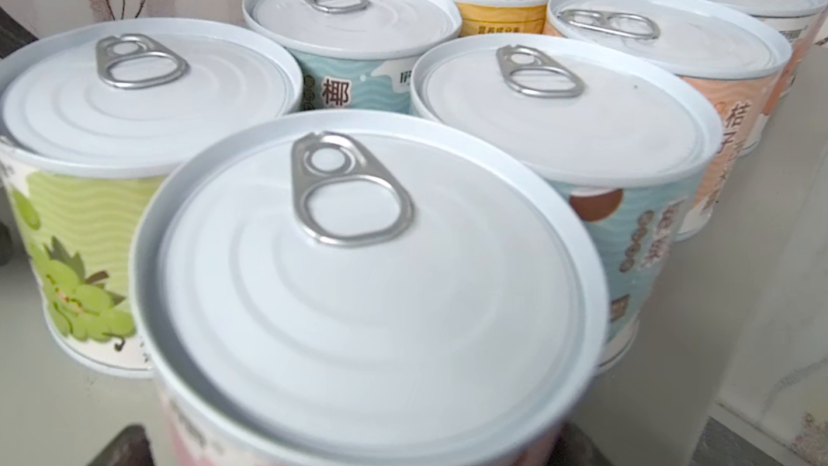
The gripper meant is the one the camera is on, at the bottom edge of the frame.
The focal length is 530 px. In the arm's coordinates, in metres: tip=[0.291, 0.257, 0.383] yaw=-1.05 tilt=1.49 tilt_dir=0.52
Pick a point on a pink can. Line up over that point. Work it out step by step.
Pink can: at (363, 290)
Spot straight below the gripper: (339, 457)
Offset right in the picture: about 0.002 m
Offset up in the picture: about 0.004 m
Picture right, in the arm's axes = (cos(yaw), sin(yaw)) = (cos(-1.05), sin(-1.05)) = (0.498, -0.867)
Picture up, in the arm's axes = (-sin(yaw), cos(yaw)) = (0.867, 0.498)
Move = offset right * picture right + offset up * picture up = 0.002 * (0.498, -0.867) + 0.004 * (0.867, 0.498) = (0.004, 0.000) m
Goal = tip + move = (0.291, 0.257) + (0.004, 0.000) = (0.295, 0.257) m
Distance to move = sqrt(0.004^2 + 0.000^2) = 0.004 m
Already lined up (within 0.02 m)? 0.004 < 0.02, so yes
